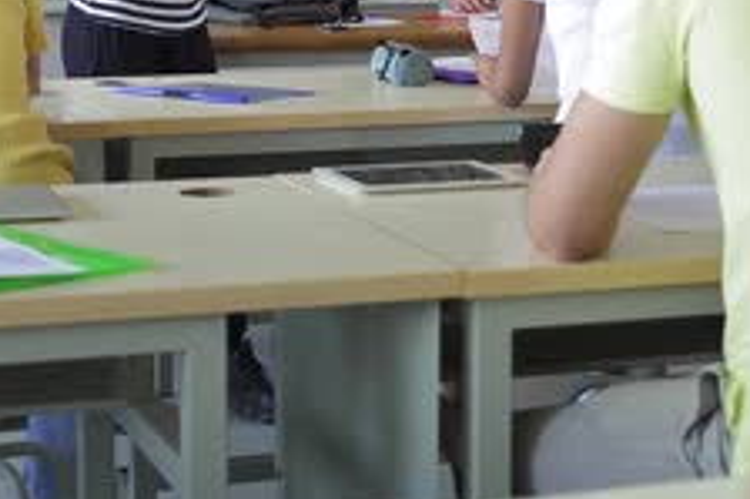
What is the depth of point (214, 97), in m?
3.967
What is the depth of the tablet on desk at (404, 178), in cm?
286.1
